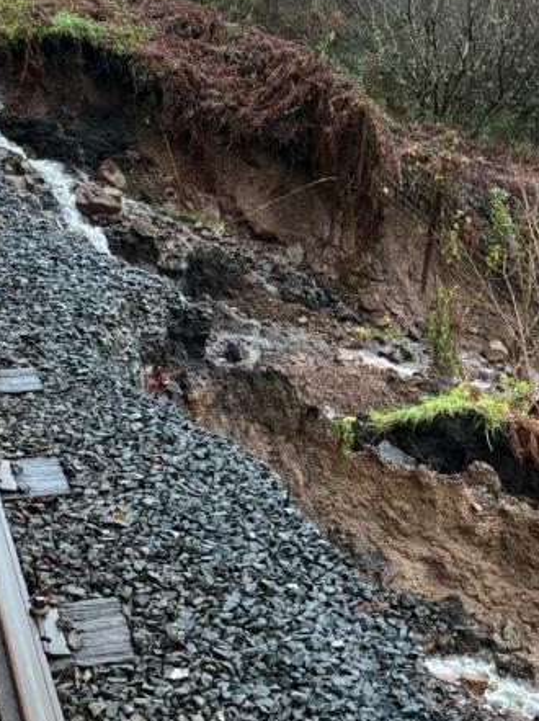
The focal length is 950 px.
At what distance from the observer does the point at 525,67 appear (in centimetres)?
1535

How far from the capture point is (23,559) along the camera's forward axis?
362 cm

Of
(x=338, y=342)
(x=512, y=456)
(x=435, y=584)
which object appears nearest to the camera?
(x=435, y=584)

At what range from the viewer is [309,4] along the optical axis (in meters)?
20.0

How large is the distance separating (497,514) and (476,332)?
17.8ft

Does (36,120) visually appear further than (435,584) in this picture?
Yes

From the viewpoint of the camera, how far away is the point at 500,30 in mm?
14905

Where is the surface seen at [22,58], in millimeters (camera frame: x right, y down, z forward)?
(-3095, -3792, 12639)

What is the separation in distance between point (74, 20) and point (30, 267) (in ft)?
23.3

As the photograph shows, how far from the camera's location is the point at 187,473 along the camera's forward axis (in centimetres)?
441

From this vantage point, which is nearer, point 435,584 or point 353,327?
point 435,584

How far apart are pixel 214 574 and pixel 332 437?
3.10 metres

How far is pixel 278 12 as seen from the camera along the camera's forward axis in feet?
63.9

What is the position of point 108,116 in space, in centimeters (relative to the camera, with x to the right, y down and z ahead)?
(-196, -298, 1222)

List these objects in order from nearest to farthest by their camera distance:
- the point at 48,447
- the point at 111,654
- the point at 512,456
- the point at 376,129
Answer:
the point at 111,654 < the point at 48,447 < the point at 512,456 < the point at 376,129

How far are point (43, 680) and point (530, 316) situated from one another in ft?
25.8

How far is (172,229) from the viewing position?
10.0 metres

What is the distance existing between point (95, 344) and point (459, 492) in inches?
97.1

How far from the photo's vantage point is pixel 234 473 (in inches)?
177

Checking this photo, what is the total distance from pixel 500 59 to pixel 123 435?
12.6m

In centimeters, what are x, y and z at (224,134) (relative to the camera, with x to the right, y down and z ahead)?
(-52, -271, 1187)

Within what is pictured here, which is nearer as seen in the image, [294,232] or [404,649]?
[404,649]

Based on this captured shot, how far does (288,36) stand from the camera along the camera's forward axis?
58.7 feet
